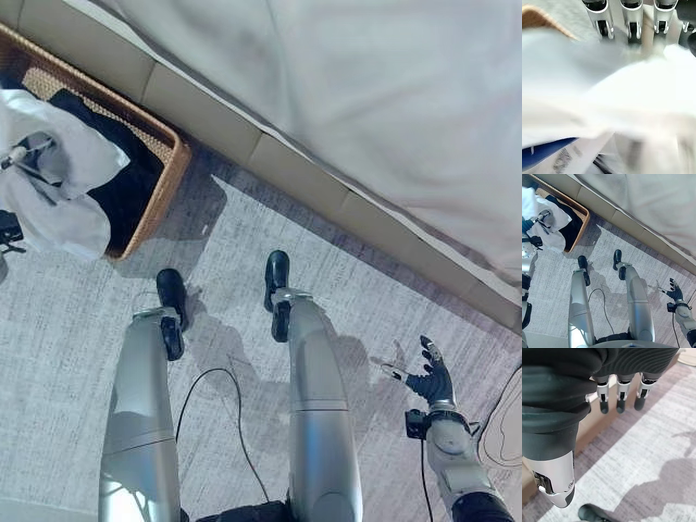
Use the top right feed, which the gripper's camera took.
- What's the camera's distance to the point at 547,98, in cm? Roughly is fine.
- 14 cm, roughly.
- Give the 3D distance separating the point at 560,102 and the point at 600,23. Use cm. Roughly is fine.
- Roughly 7 cm in a straight line.
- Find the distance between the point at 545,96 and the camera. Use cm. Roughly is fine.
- I'd estimate 14 cm.
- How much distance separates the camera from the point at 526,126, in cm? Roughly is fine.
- 15 cm, roughly.
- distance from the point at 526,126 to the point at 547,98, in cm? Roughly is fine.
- ~3 cm
